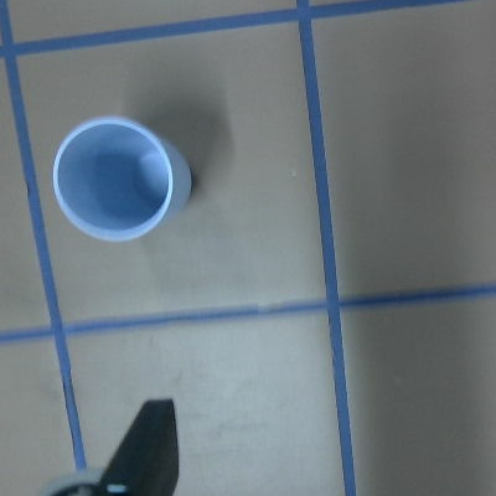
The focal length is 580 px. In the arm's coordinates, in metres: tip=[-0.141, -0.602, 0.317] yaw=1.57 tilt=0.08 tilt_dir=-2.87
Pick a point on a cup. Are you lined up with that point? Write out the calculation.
Cup: pixel (122, 177)
Going straight down, the gripper lands at: (339, 262)
Offset right in the image: about -0.174 m
Offset up in the image: about 0.073 m
Image right, in the arm's axes = (cos(yaw), sin(yaw)) = (cos(1.57), sin(1.57)) = (0.001, 1.000)
Image up, in the arm's axes = (-sin(yaw), cos(yaw)) = (-1.000, 0.001)
Move = offset right * image right + offset up * image up = -0.174 * (0.001, 1.000) + 0.073 * (-1.000, 0.001) = (-0.073, -0.174) m
New position = tip + move = (-0.141, -0.602) + (-0.073, -0.174) = (-0.214, -0.776) m
Length of the move = sqrt((-0.073)^2 + (-0.174)^2) = 0.189 m
Lined up (within 0.02 m)? 0.189 >= 0.02, so no
